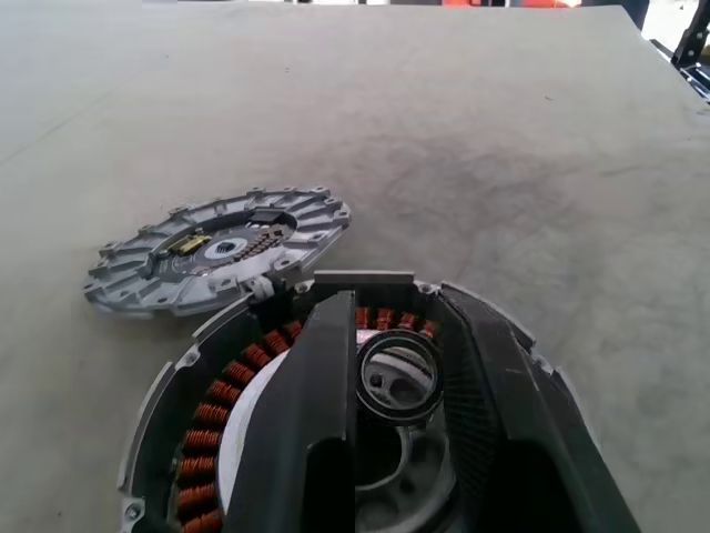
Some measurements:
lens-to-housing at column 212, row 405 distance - 11 cm
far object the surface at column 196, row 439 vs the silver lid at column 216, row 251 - the silver lid at column 216, row 251
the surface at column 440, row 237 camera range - 17 cm
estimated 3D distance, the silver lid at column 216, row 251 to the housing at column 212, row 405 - 6 cm
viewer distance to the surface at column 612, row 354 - 13 cm
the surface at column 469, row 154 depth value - 22 cm
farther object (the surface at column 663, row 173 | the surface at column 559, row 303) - the surface at column 663, row 173
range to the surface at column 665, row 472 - 10 cm
